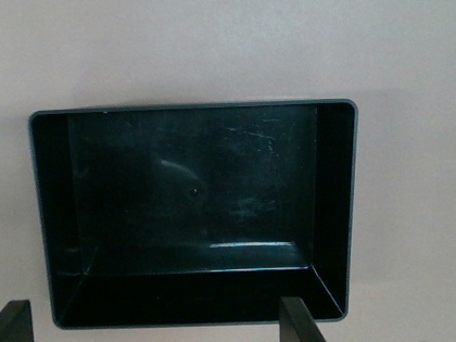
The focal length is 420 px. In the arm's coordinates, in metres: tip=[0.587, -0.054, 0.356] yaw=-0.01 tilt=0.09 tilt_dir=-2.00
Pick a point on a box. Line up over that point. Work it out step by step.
Box: pixel (189, 215)
Going straight down, the gripper lands at: (183, 142)
Offset right in the image ~ 0.007 m
Offset up in the image ~ -0.095 m
Image right, in the arm's axes = (cos(yaw), sin(yaw)) = (cos(-0.01), sin(-0.01)) = (1.000, -0.010)
Image up, in the arm's axes = (-sin(yaw), cos(yaw)) = (0.010, 1.000)
Move = offset right * image right + offset up * image up = 0.007 * (1.000, -0.010) + (-0.095) * (0.010, 1.000) = (0.006, -0.095) m
New position = tip + move = (0.587, -0.054) + (0.006, -0.095) = (0.593, -0.149) m
Length of the move = sqrt(0.006**2 + (-0.095)**2) = 0.095 m
Already lined up (within 0.02 m)? 0.095 >= 0.02, so no
